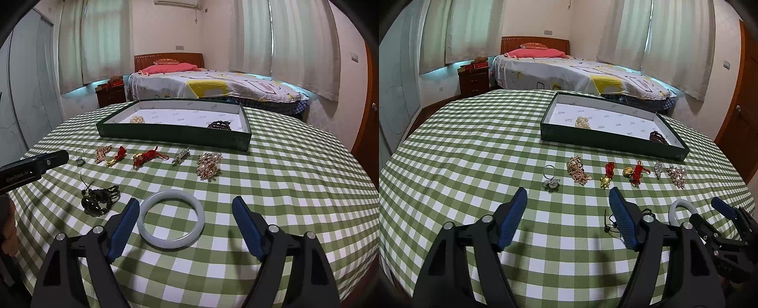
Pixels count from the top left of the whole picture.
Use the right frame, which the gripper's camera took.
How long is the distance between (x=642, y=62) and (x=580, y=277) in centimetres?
215.0

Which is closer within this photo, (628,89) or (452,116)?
(452,116)

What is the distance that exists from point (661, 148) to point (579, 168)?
0.594 feet

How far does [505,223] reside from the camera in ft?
0.232

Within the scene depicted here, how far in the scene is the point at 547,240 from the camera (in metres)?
0.130

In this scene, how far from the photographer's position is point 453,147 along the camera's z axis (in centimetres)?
21.8

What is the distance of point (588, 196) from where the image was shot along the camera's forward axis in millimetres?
183

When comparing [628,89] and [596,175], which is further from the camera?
[628,89]

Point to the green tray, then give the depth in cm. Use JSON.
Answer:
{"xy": [614, 145], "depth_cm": 26.0}

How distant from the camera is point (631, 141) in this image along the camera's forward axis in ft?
0.823

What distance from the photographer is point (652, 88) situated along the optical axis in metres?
1.075

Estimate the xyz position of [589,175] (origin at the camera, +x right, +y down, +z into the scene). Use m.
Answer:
(0.029, 0.033, 0.211)

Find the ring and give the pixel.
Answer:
(550,177)

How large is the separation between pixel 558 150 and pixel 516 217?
0.171m

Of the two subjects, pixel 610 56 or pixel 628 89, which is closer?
pixel 628 89

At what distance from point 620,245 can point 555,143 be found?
0.197 meters

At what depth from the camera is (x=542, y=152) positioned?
24.1cm

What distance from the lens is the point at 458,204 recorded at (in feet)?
0.455

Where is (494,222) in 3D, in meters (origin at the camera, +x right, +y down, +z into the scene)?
(-0.042, 0.039, 0.069)
